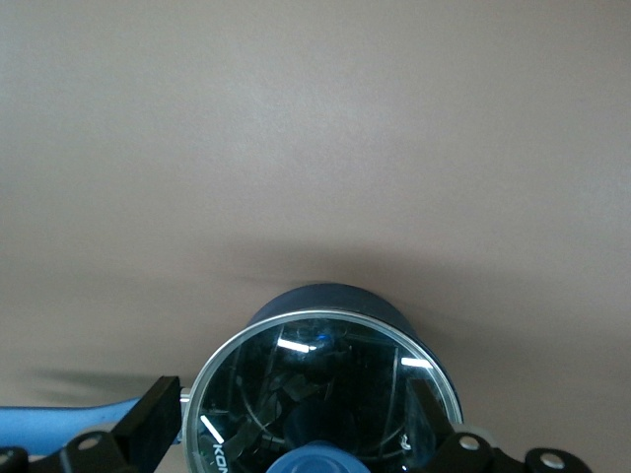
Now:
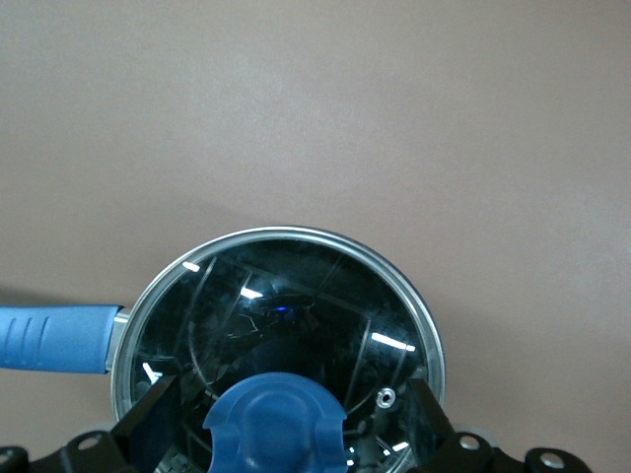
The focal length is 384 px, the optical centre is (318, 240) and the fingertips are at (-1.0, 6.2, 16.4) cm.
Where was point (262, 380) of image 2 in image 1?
[300, 453]
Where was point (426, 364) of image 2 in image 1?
[438, 395]
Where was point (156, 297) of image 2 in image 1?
[210, 373]
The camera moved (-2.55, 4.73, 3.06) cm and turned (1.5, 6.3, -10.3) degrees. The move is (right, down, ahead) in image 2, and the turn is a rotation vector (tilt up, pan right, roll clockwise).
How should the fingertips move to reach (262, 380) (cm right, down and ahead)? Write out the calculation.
Match in image 1: (300, 453)
Lens distortion: small
With the camera's turn undone = (300, 453) rotated by (-1.5, -6.3, 10.3) degrees = (217, 459)
Shift in y = 459 - 380 = 79 px
Pixels from centre = 459 - 240 = 219 px
Depth = (focal length × move down - pixels from centre × move ahead) / shift = (384 × 4.73 - 219 × 3.06) / 79 = (1816.32 - 670.14) / 79 = 1146.18 / 79 = 14.5 cm
Right of the camera = (x - centre x) × depth / focal length = (262 - 318) × 14.5 / 384 = -2.1 cm
Down from the camera = (y - centre y) × depth / focal length = (380 - 240) × 14.5 / 384 = 5.3 cm
Offset = (right, down, depth) - fingertips = (-2.1, 5.3, 14.5) - (-1.0, 6.2, 16.4) = (-1.1, -0.9, -1.9) cm
Would closing now pinch that exact spot? maybe
